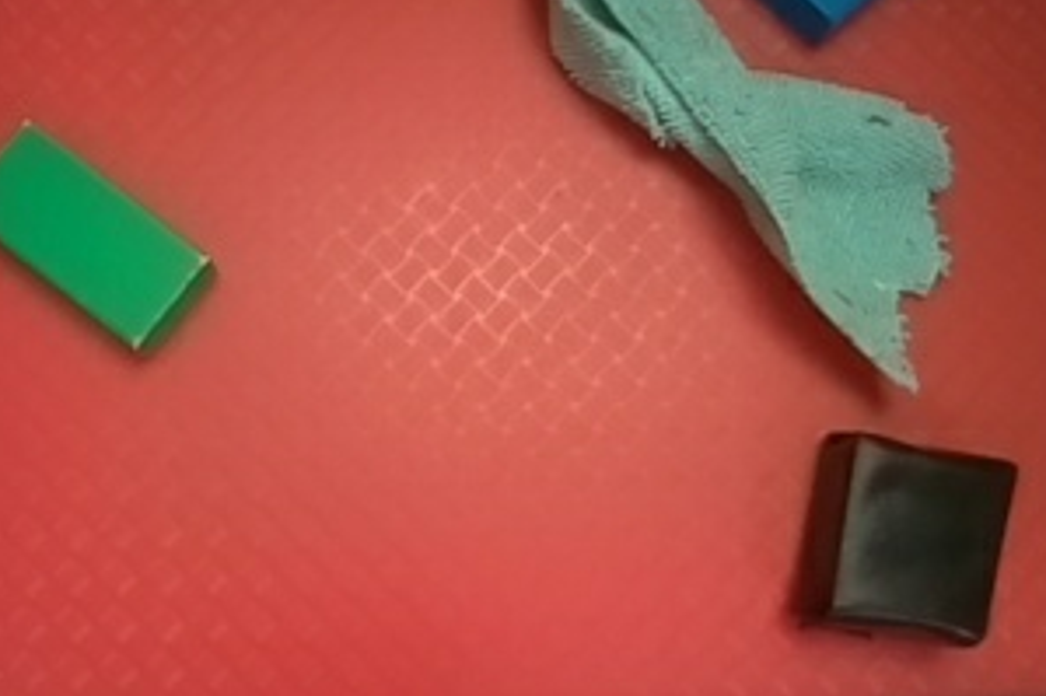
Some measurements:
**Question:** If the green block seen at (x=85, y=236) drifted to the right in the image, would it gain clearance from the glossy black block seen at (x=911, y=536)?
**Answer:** no

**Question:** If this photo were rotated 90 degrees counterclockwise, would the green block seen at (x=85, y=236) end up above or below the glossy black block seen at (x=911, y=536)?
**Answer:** below

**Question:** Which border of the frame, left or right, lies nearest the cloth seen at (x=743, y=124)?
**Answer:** right

